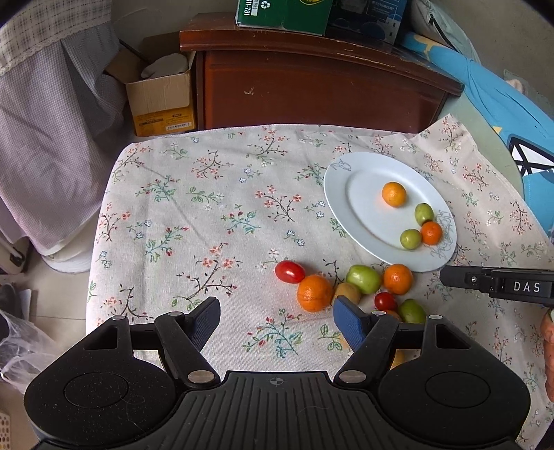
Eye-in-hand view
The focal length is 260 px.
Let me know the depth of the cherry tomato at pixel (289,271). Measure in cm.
The distance from the camera to the cherry tomato at pixel (289,271) is 23.0 centimeters.
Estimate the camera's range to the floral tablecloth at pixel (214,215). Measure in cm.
From the viewpoint of this photo, the floral tablecloth at pixel (214,215) is 27.7 centimeters away.
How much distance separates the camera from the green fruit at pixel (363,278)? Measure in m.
From where the picture was taken, the green fruit at pixel (363,278) is about 0.232 meters away.
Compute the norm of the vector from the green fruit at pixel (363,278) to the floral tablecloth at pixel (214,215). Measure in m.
Measured in 3D, the distance from the green fruit at pixel (363,278) to the floral tablecloth at pixel (214,215) is 0.168 meters.
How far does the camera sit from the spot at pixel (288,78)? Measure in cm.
The spot at pixel (288,78) appears at a camera distance of 31.7 centimeters.
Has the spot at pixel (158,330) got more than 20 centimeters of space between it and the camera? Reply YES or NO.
NO
